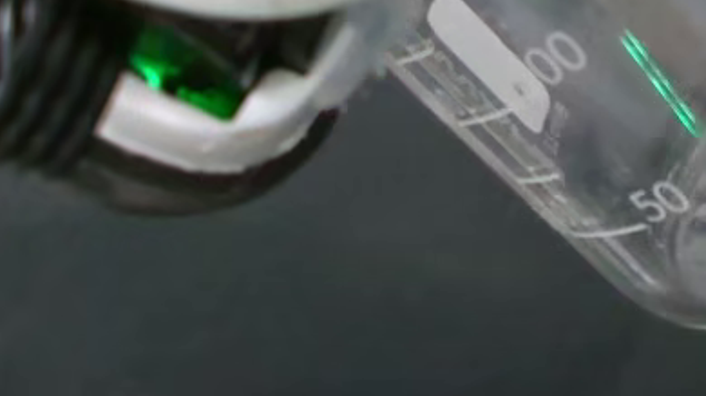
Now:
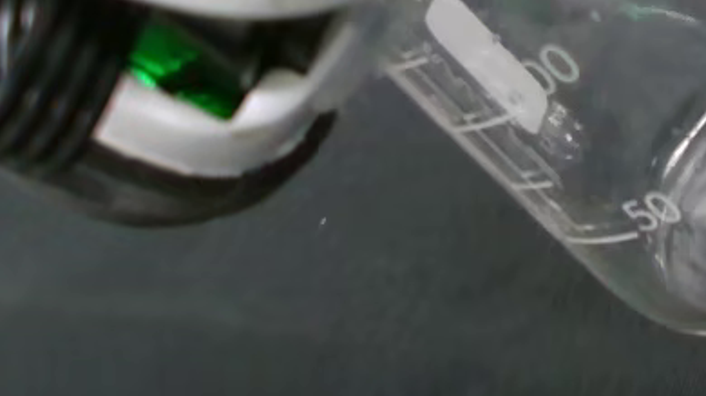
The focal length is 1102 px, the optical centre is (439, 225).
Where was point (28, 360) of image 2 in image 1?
[277, 256]
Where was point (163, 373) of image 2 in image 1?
[398, 287]
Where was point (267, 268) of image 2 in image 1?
[478, 221]
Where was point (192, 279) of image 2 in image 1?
[414, 217]
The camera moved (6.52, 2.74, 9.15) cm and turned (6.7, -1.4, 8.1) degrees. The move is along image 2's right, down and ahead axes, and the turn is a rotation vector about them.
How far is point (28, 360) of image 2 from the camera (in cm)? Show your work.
Same point in image 1: (277, 256)
Lens distortion: small
Corrected for the turn = (277, 256) rotated by (-6.7, 1.4, -8.1) degrees = (318, 406)
Parallax in x = 318 − 28 = 290 px
Pixels from centre = 318 − 439 = -121 px
Depth = (focal length × move right − pixels from centre × move ahead) ÷ parallax = (1102 × 6.52 − (-121) × 9.15) ÷ 290 = (7185.04 − (-1107.15)) ÷ 290 = 8292.19 ÷ 290 = 28.6 cm
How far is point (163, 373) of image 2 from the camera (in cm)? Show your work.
Same point in image 1: (398, 287)
Lens distortion: small
Corrected for the turn = (398, 287) rotated by (-6.7, 1.4, -8.1) degrees = (443, 421)
Parallax in x = 443 − 163 = 280 px
Pixels from centre = 443 − 439 = 4 px
Depth = (focal length × move right − pixels from centre × move ahead) ÷ parallax = (1102 × 6.52 − 4 × 9.15) ÷ 280 = (7185.04 − 36.6) ÷ 280 = 7148.44 ÷ 280 = 25.5 cm
